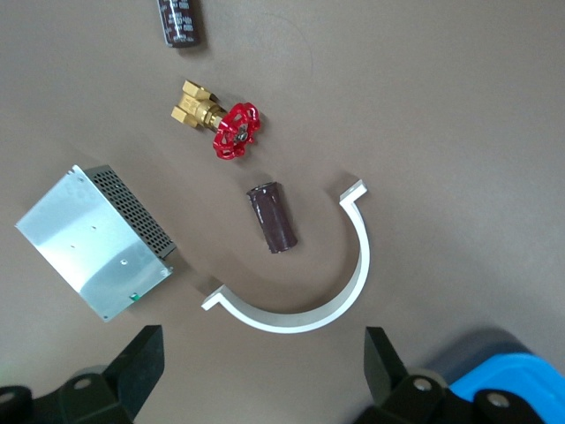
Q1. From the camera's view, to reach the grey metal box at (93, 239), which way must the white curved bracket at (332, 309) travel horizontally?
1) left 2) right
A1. 1) left

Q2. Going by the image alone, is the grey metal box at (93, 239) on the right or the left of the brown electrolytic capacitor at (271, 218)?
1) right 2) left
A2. 2) left

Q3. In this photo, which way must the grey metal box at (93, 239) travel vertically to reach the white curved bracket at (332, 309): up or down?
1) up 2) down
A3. 2) down

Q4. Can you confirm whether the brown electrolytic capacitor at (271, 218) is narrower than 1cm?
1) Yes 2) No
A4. 2) No

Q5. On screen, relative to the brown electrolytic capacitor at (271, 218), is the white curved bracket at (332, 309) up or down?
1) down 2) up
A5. 1) down

